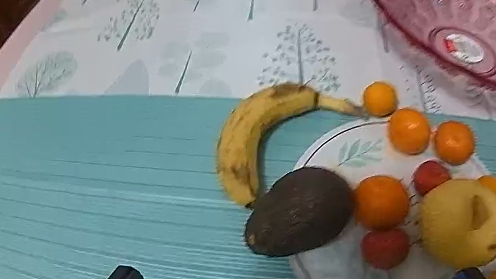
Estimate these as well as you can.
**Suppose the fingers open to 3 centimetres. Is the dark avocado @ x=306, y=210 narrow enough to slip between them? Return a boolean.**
False

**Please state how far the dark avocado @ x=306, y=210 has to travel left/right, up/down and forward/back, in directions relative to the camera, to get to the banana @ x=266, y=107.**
Left: 3.1 centimetres; up: 8.1 centimetres; forward: 7.0 centimetres.

